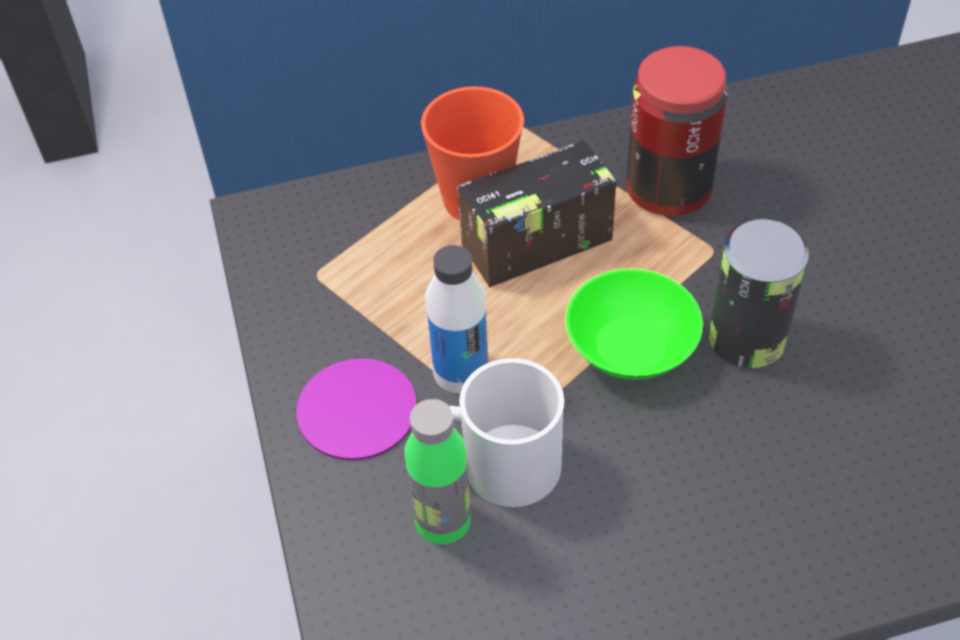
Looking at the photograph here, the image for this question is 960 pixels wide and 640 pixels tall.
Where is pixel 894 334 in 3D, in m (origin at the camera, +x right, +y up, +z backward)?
(0.359, -0.013, -1.083)

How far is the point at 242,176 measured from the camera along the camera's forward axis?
1.668 m

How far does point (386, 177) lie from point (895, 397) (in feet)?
1.694

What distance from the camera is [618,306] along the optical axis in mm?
1099

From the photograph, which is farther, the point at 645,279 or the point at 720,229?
the point at 720,229

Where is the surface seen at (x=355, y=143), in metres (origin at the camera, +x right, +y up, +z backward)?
(-0.167, 0.237, -1.680)

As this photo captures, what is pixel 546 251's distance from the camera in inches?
44.43

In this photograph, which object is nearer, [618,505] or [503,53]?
[618,505]

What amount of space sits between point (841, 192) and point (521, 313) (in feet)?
1.109

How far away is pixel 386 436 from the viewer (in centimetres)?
103.0

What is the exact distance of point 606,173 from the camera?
110.7 cm

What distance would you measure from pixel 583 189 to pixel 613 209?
0.152 ft

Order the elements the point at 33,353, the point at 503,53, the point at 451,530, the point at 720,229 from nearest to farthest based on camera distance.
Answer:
the point at 451,530, the point at 720,229, the point at 503,53, the point at 33,353

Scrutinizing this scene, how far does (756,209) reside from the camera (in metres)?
1.180

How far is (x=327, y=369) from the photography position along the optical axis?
1075mm

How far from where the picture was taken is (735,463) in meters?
1.007

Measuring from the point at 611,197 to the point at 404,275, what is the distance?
0.658ft
